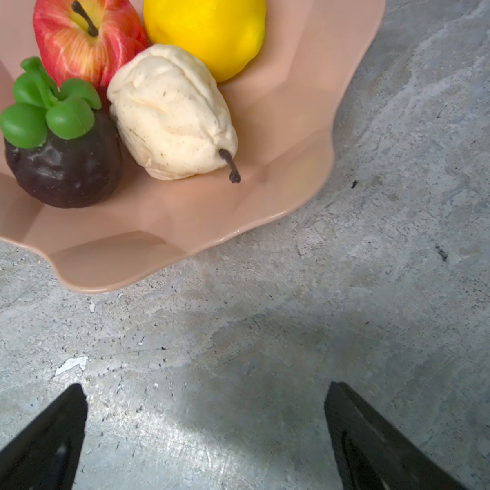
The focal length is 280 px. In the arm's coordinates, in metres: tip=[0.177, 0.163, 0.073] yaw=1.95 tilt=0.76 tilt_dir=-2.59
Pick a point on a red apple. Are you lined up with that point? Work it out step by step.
Red apple: at (92, 36)
Going straight down, the gripper lands at: (222, 368)
Offset right in the picture: about -0.059 m
Offset up in the picture: about 0.162 m
Picture right, in the arm's axes = (cos(yaw), sin(yaw)) = (cos(1.95), sin(1.95)) = (-0.370, 0.929)
Picture up, in the arm's axes = (-sin(yaw), cos(yaw)) = (-0.929, -0.370)
Move = offset right * picture right + offset up * picture up = -0.059 * (-0.370, 0.929) + 0.162 * (-0.929, -0.370) = (-0.129, -0.115) m
Target = tip + move = (0.177, 0.163) + (-0.129, -0.115) = (0.048, 0.048) m
Length of the move = sqrt((-0.129)^2 + (-0.115)^2) = 0.173 m
Lined up (within 0.02 m)? 0.173 >= 0.02, so no
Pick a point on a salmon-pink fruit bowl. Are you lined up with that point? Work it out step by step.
Salmon-pink fruit bowl: at (105, 243)
Going straight down, the gripper lands at: (222, 368)
Offset right in the picture: about -0.054 m
Offset up in the picture: about 0.061 m
Picture right, in the arm's axes = (cos(yaw), sin(yaw)) = (cos(1.95), sin(1.95)) = (-0.370, 0.929)
Picture up, in the arm's axes = (-sin(yaw), cos(yaw)) = (-0.929, -0.370)
Move = offset right * picture right + offset up * picture up = -0.054 * (-0.370, 0.929) + 0.061 * (-0.929, -0.370) = (-0.037, -0.073) m
Target = tip + move = (0.177, 0.163) + (-0.037, -0.073) = (0.140, 0.090) m
Length of the move = sqrt((-0.037)^2 + (-0.073)^2) = 0.082 m
Lined up (within 0.02 m)? 0.082 >= 0.02, so no
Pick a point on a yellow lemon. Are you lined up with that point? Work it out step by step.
Yellow lemon: at (217, 29)
Going straight down, the gripper lands at: (222, 368)
Offset right in the picture: about 0.007 m
Offset up in the picture: about 0.162 m
Picture right, in the arm's axes = (cos(yaw), sin(yaw)) = (cos(1.95), sin(1.95)) = (-0.370, 0.929)
Picture up, in the arm's axes = (-sin(yaw), cos(yaw)) = (-0.929, -0.370)
Move = offset right * picture right + offset up * picture up = 0.007 * (-0.370, 0.929) + 0.162 * (-0.929, -0.370) = (-0.153, -0.053) m
Target = tip + move = (0.177, 0.163) + (-0.153, -0.053) = (0.024, 0.110) m
Length of the move = sqrt((-0.153)^2 + (-0.053)^2) = 0.162 m
Lined up (within 0.02 m)? 0.162 >= 0.02, so no
